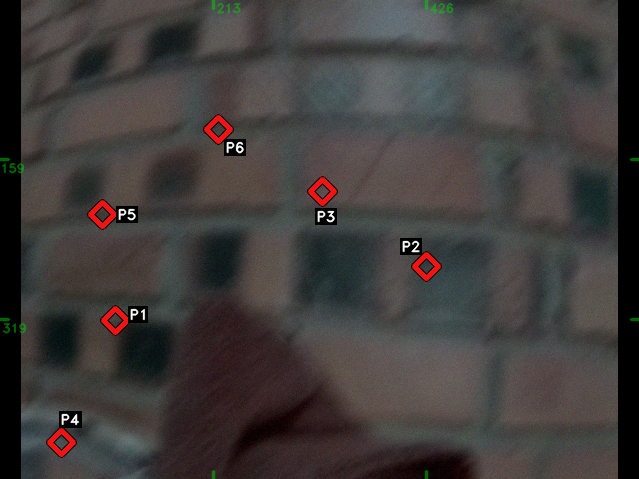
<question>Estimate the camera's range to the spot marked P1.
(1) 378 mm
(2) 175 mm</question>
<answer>2</answer>
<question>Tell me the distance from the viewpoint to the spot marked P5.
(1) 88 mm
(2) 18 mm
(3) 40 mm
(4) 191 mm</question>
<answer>4</answer>
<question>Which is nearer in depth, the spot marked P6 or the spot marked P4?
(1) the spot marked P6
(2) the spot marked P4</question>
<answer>2</answer>
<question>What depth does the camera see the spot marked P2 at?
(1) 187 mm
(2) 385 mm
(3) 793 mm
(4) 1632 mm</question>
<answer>1</answer>
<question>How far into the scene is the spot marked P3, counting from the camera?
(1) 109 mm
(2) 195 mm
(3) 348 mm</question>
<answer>2</answer>
